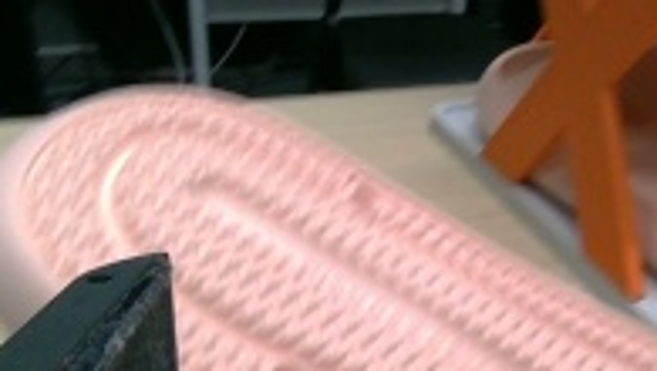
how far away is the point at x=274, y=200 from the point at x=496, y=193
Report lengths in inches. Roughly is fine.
The direct distance between the point at x=496, y=193 and the point at x=274, y=200 works out to 9 in.
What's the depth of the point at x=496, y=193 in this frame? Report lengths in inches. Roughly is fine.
Seen from the camera, the point at x=496, y=193 lies at a depth of 16 in.
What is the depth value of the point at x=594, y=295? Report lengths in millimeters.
From where the picture was taken, the point at x=594, y=295 is about 318 mm away.
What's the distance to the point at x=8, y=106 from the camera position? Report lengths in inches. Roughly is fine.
From where the picture was taken, the point at x=8, y=106 is about 67 in away.
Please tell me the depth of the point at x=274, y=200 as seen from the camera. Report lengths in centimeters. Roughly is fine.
Measured from the camera, the point at x=274, y=200 is 19 cm away.
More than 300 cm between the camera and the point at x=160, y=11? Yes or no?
No.
